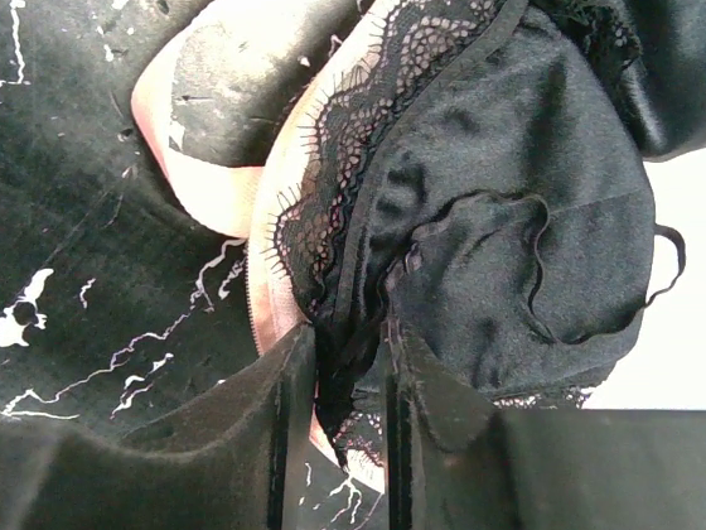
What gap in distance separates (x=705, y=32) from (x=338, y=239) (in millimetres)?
121

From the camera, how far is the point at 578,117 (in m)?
0.157

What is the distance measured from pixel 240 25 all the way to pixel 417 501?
5.17 inches

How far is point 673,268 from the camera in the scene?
26.3 cm

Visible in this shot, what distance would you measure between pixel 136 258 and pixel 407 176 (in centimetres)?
8.3

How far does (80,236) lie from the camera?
0.513 feet

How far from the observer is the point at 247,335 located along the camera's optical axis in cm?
18.7

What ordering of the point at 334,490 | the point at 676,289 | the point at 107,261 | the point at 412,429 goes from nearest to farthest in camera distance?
the point at 412,429 < the point at 107,261 < the point at 334,490 < the point at 676,289

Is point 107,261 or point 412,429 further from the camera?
point 107,261

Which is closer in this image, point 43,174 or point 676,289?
point 43,174

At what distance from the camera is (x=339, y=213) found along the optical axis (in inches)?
5.63

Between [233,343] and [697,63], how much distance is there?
0.170 metres

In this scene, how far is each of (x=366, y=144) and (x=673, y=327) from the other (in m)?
0.226

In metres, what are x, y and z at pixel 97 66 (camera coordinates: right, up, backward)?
(-0.066, 0.051, -0.144)

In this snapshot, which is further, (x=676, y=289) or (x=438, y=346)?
(x=676, y=289)

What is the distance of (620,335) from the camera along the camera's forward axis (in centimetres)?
18.6

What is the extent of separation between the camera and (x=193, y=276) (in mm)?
173

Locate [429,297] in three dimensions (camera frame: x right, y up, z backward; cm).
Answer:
(2.3, -1.0, -16.4)

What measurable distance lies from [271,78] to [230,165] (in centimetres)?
2.8

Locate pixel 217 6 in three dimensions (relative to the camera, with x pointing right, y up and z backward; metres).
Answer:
(-0.037, 0.070, -0.150)

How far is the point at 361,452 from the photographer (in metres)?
0.156

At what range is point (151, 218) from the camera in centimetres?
16.2

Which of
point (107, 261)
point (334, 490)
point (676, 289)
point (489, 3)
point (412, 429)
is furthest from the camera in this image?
point (676, 289)
